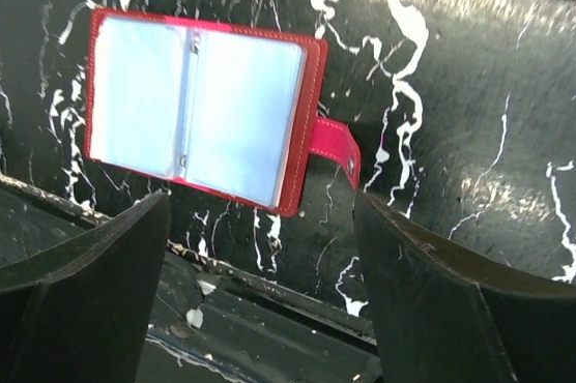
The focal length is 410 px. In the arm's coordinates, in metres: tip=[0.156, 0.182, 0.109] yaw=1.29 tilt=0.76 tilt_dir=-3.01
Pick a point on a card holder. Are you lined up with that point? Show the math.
Card holder: pixel (200, 105)
Going straight down, the gripper lands at: (319, 158)
Error right in the picture ≈ -0.073 m
Error up in the picture ≈ 0.029 m
Picture right, in the arm's axes = (cos(yaw), sin(yaw)) = (cos(1.29), sin(1.29)) = (0.277, 0.961)
Picture up, in the arm's axes = (-sin(yaw), cos(yaw)) = (-0.961, 0.277)
Move = error right × picture right + error up × picture up = -0.073 × (0.277, 0.961) + 0.029 × (-0.961, 0.277) = (-0.048, -0.062) m
New position = tip + move = (0.156, 0.182) + (-0.048, -0.062) = (0.108, 0.120) m
Length of the move = √((-0.048)² + (-0.062)²) = 0.078 m
Lined up (within 0.02 m)? 0.078 ≥ 0.02, so no
